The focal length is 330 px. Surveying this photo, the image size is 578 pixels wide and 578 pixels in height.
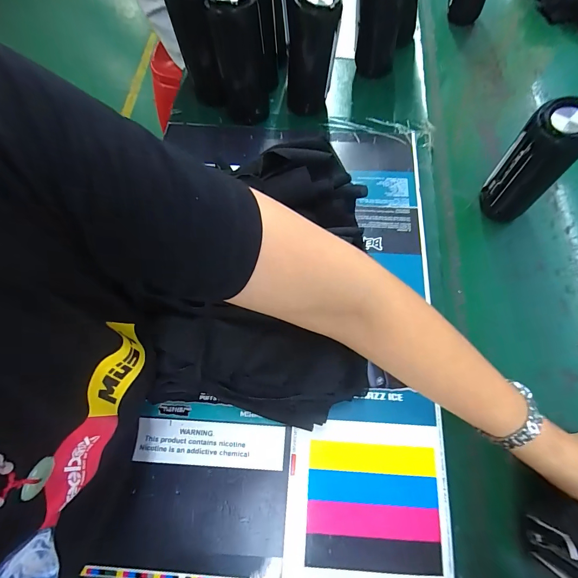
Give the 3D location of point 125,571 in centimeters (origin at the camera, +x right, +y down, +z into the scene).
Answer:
(-14.8, 25.8, 29.7)

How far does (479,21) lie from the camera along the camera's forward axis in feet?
1.91

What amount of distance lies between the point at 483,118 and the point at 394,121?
0.15 m

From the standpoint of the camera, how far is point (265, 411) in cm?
31.0

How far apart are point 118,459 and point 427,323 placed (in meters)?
0.32

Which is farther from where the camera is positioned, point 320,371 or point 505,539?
point 505,539

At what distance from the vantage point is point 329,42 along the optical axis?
16.38 inches

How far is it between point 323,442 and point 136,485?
0.613 ft

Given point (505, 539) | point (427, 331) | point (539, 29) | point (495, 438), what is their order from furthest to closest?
point (539, 29) > point (505, 539) > point (495, 438) > point (427, 331)

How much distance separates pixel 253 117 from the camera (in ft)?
1.74

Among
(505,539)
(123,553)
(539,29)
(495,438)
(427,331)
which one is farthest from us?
(539,29)

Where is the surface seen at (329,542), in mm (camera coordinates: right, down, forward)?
(38, 238, 299)

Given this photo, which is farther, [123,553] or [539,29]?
[539,29]

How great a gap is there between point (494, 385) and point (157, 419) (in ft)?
1.06

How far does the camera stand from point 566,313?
390mm

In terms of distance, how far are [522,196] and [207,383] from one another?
41.7 cm

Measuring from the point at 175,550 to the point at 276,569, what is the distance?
0.311ft

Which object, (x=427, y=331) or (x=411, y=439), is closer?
(x=427, y=331)

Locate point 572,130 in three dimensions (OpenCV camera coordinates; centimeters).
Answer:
(27.8, -15.5, 31.8)

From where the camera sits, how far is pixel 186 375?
0.29 meters

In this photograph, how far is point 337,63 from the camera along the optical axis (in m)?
0.55

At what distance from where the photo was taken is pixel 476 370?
25.3 centimetres

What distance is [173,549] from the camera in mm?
301
